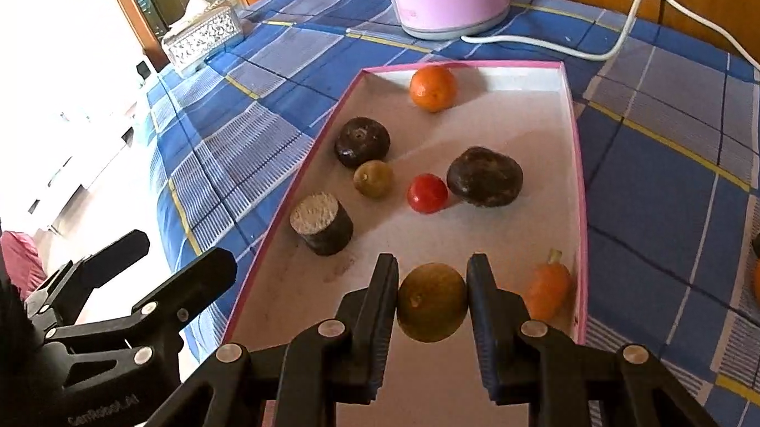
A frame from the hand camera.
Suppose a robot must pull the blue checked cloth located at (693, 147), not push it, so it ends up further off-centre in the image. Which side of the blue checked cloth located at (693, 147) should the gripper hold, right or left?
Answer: Right.
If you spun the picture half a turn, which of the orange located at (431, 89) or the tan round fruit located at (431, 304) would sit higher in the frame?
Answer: The tan round fruit.
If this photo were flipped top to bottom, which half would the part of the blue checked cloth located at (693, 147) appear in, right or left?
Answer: Right.
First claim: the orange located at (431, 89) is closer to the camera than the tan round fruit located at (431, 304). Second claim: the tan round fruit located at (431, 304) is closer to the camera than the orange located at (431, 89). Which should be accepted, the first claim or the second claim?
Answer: The second claim.
